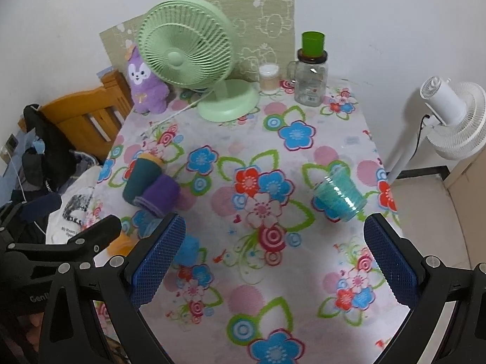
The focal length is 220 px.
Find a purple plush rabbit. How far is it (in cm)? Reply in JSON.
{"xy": [149, 93], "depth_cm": 54.0}
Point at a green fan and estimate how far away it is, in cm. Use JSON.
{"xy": [186, 40], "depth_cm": 32.4}
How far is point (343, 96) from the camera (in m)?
0.58
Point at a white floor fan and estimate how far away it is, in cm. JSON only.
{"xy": [458, 120], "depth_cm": 49.9}
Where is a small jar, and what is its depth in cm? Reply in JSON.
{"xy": [268, 72], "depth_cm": 55.4}
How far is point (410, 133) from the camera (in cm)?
86.7
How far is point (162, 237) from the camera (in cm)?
8.6
